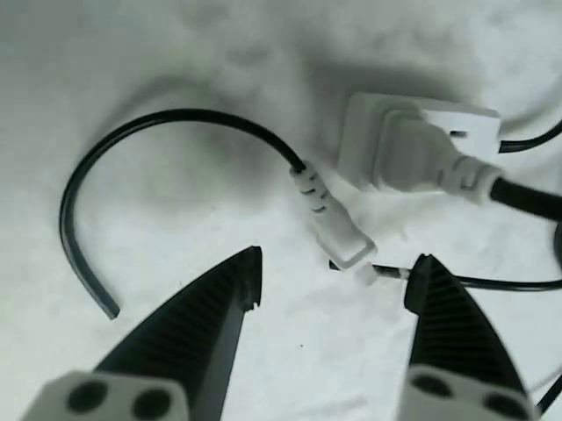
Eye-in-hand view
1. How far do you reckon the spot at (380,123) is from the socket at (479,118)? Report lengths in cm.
3.8 cm
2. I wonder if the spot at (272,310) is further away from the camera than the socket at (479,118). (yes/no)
yes
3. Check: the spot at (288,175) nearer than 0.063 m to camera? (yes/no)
no
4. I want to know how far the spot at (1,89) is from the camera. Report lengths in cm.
10.6 cm
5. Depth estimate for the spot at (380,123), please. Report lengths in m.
0.126 m
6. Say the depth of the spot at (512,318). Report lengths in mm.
209 mm
